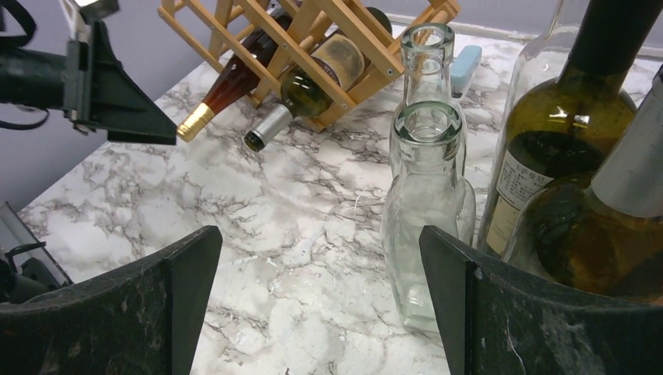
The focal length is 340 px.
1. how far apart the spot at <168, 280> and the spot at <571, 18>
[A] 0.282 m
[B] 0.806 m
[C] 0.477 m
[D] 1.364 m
[A] 0.282 m
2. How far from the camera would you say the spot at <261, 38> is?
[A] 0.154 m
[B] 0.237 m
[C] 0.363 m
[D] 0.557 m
[D] 0.557 m
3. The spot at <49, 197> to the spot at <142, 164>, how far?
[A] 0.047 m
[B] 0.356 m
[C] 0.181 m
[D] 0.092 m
[C] 0.181 m
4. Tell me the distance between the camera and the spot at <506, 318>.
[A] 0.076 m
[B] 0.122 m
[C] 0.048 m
[A] 0.076 m
